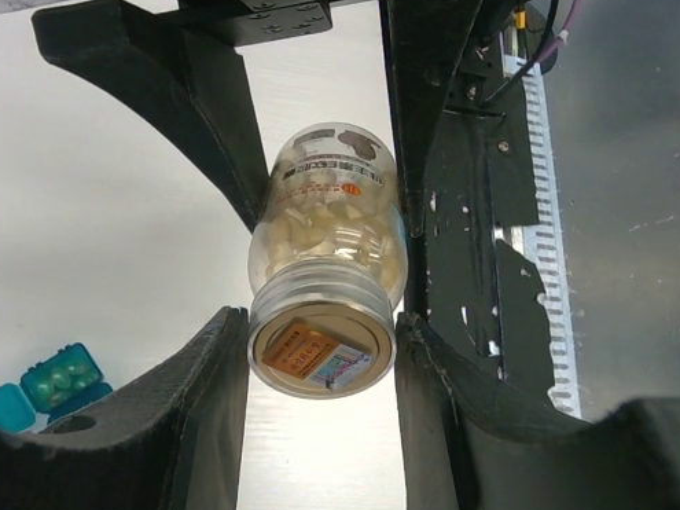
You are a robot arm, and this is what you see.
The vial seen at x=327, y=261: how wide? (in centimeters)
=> roughly 5 cm
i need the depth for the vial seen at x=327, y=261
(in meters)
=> roughly 0.14 m
